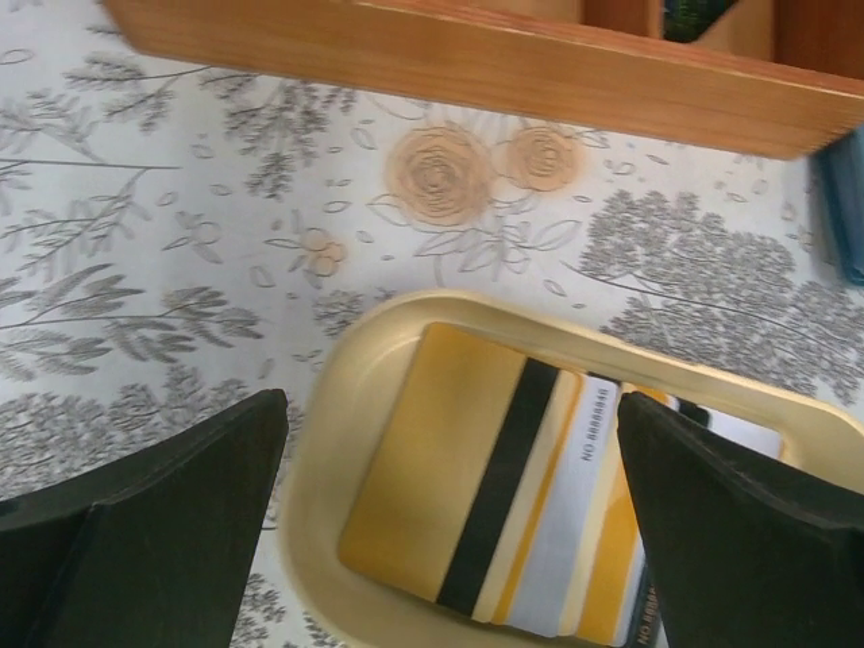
**Question:** For the orange wooden divided tray at (767,88) to end up at the yellow tray at (365,613), does it shift right or left?
**Answer:** left

**Question:** If the robot picked up the yellow tray at (365,613) and carried it over to the orange wooden divided tray at (767,88), would it move up or down in the image?
**Answer:** up

